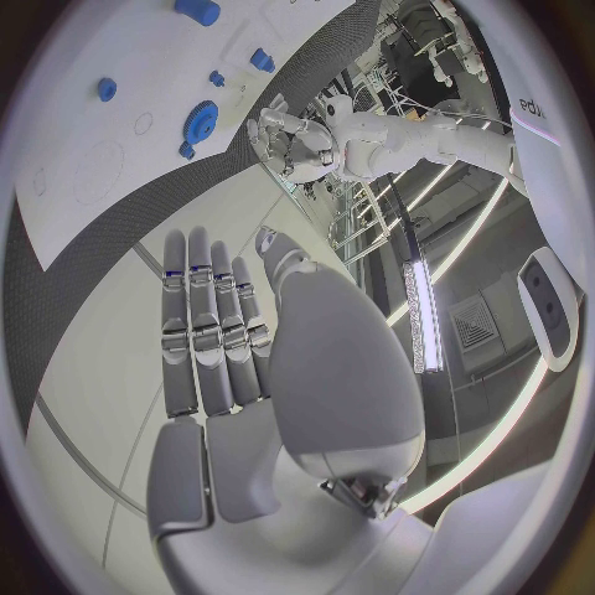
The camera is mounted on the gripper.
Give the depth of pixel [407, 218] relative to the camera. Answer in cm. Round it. 63
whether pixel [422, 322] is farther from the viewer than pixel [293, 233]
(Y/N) N
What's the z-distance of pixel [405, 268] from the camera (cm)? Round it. 61
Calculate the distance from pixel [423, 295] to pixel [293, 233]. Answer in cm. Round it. 98
